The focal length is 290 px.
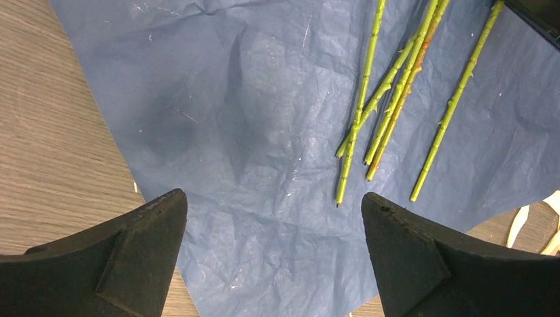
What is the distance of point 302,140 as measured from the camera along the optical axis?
0.683 feet

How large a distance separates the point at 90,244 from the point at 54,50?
11.6 centimetres

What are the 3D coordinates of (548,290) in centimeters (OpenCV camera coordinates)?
(4.6, 2.3, 5.0)

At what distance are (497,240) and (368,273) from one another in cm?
19.4

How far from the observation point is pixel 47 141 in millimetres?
150

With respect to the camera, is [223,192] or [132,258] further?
[223,192]

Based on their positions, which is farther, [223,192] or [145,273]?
[223,192]

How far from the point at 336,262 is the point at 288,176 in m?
0.098

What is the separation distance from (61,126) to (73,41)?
43mm

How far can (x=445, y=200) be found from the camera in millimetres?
287

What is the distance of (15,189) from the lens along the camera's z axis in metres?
0.151

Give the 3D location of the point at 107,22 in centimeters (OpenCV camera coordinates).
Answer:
(-8.7, -6.8, 14.5)

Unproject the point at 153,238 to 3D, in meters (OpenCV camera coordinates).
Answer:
(-0.047, 0.030, 0.107)

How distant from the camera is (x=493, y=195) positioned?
0.312 metres

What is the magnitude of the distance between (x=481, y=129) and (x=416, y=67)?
0.115 m

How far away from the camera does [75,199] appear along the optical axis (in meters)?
0.163

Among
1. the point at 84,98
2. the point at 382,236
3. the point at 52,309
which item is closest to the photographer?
the point at 52,309

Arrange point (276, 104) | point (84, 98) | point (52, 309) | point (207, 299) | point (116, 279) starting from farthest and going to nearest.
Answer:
point (207, 299), point (276, 104), point (84, 98), point (116, 279), point (52, 309)

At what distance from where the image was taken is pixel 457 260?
69 millimetres

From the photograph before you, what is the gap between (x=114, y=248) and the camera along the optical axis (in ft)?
0.269

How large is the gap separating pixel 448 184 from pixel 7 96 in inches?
13.03

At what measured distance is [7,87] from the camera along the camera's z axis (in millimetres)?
138

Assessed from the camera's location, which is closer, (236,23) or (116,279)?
(116,279)
